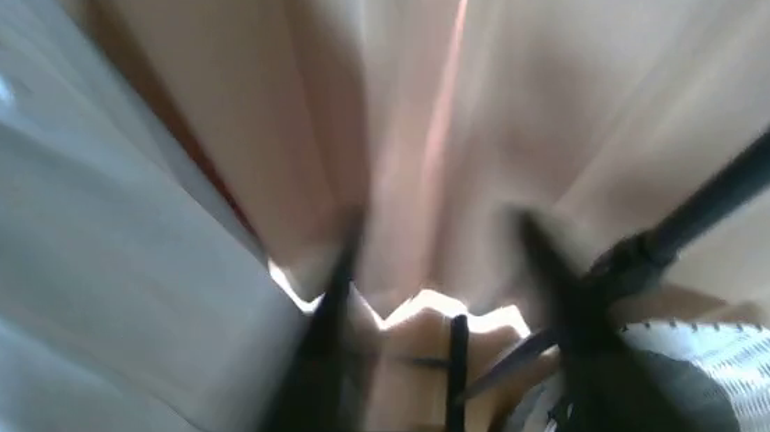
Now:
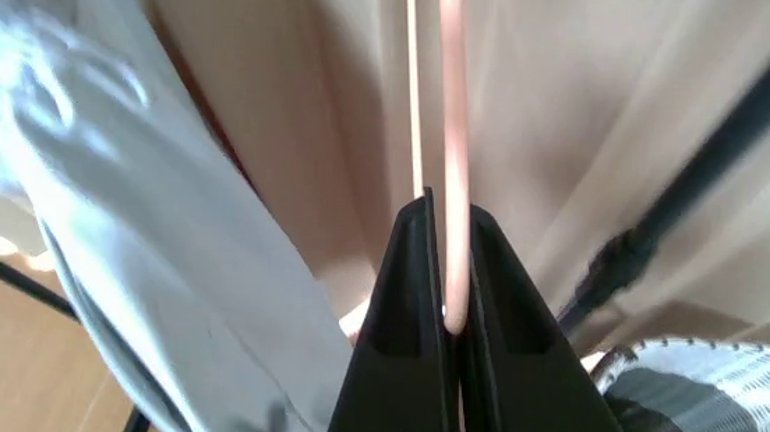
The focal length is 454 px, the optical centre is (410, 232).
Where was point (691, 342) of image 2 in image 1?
[673, 324]
